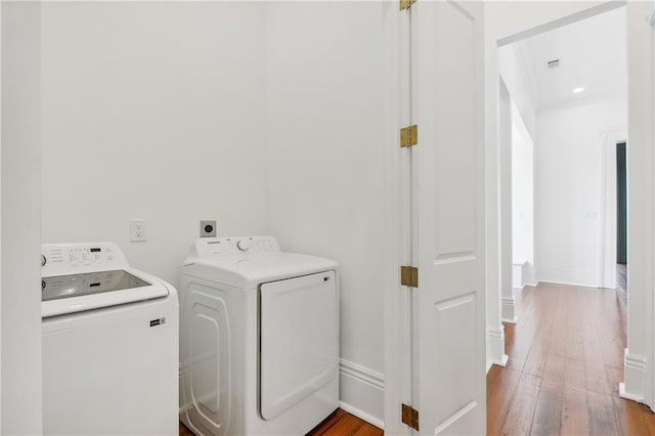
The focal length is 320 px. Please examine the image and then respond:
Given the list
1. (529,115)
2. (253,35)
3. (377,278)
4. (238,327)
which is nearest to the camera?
(238,327)

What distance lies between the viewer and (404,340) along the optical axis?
135 cm

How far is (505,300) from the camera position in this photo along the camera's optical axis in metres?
3.22

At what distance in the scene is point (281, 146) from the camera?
2.22 metres

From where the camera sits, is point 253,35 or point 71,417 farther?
point 253,35

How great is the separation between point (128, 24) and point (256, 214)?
4.15ft

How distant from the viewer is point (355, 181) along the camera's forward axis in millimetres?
1830

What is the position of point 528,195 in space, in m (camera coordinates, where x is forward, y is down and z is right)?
(5.24, -0.36, 3.30)

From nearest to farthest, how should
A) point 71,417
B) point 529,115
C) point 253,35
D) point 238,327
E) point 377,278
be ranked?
point 71,417
point 238,327
point 377,278
point 253,35
point 529,115

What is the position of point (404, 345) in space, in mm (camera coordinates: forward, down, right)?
(1351, 538, 326)

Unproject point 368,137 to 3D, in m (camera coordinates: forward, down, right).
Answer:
(1.77, -0.44, 0.23)

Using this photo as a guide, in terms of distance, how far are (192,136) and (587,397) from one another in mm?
2826

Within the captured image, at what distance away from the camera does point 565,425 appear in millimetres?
1658

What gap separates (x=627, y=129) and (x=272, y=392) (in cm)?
249

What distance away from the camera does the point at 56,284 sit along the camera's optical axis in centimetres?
125

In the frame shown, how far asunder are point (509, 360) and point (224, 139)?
2.60 m

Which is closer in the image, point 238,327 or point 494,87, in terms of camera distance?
point 238,327

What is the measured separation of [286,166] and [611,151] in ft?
16.8

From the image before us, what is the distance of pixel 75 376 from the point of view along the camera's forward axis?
0.92 meters

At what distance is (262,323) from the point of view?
1355mm

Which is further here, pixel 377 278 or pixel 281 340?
pixel 377 278

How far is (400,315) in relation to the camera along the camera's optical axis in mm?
1361

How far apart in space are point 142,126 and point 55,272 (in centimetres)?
83
